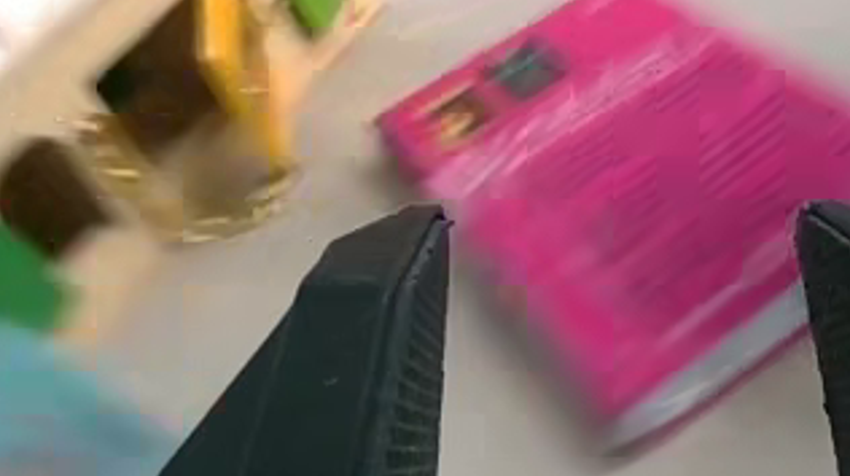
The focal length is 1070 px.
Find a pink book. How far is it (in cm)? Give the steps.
Position in the image: (625, 157)
Endpoints: (503, 290), (800, 72)
Size in the image = √((800 − 503)² + (290 − 72)²) = 368 px
True size ≈ 15.2 cm
Depth = focal length × true size / size in the image = 1070 × 15.2 / 368 = 44.2 cm
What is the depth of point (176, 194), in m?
0.51
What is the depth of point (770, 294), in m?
0.35
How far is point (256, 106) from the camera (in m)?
0.51
